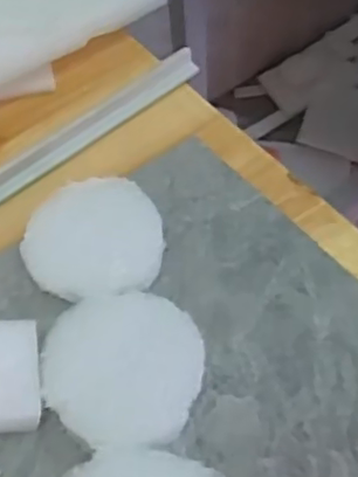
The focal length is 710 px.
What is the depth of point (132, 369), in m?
0.34
